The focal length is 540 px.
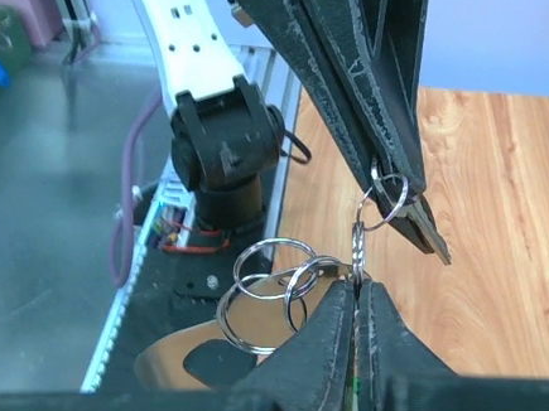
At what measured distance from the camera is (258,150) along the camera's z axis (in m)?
0.446

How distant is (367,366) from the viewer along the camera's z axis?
0.284 feet

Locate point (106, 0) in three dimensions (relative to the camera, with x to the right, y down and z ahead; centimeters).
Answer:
(-21.2, -26.4, 75.0)

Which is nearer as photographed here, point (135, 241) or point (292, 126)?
point (135, 241)

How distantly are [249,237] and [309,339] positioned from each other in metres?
0.430

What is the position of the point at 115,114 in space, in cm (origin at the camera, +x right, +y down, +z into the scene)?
(-18.3, -10.6, 67.5)

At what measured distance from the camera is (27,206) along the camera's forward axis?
22.81 inches

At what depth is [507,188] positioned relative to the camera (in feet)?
1.863

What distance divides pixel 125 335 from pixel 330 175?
264 mm

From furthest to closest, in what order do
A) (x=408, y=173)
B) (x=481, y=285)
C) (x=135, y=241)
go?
1. (x=135, y=241)
2. (x=481, y=285)
3. (x=408, y=173)

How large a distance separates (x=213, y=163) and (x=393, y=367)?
360mm

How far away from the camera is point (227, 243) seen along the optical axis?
0.522 metres

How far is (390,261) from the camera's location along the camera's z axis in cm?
50.9

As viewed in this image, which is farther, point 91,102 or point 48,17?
point 48,17

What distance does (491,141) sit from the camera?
24.47 inches

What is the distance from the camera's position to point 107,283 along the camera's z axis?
1.668 ft

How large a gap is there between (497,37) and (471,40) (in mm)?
34

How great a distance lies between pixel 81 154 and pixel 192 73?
0.817 feet

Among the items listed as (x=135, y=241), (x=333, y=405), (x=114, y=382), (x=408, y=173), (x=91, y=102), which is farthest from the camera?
(x=91, y=102)

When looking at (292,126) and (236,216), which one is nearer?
(236,216)

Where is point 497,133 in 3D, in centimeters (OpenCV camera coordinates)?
(27.1, -8.9, 63.1)

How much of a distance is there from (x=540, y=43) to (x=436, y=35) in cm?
13.9

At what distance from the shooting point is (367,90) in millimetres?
142
